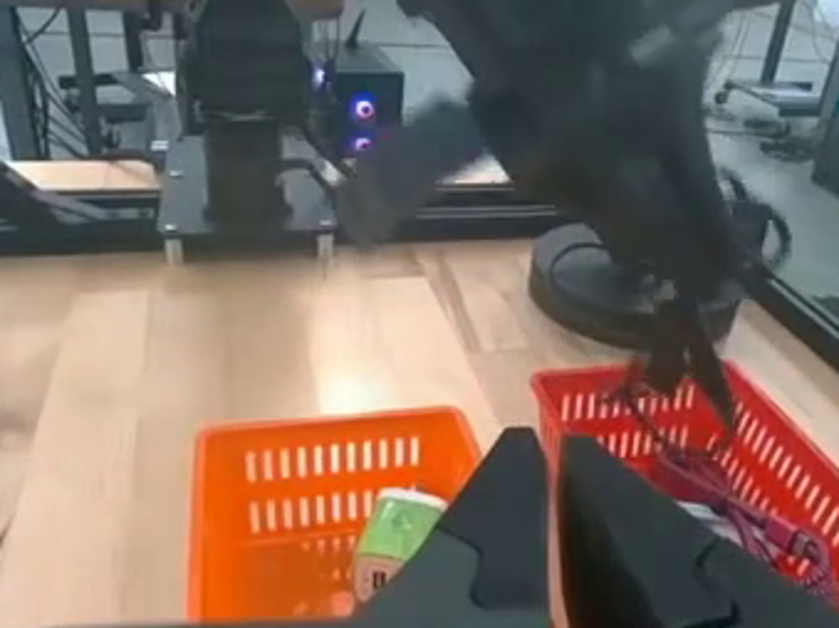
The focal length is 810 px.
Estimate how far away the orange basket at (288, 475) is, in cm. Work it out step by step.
True size ≈ 7.4 cm
Opposite edges: (324, 417), (339, 592)
Size in pixels = √((339 − 324)² + (592 − 417)²) = 176 px
Distance = focal length × true size / size in pixels = 810 × 7.4 / 176 = 34.1 cm
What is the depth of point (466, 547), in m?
0.07
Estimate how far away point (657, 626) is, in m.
0.06
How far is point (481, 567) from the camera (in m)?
0.07
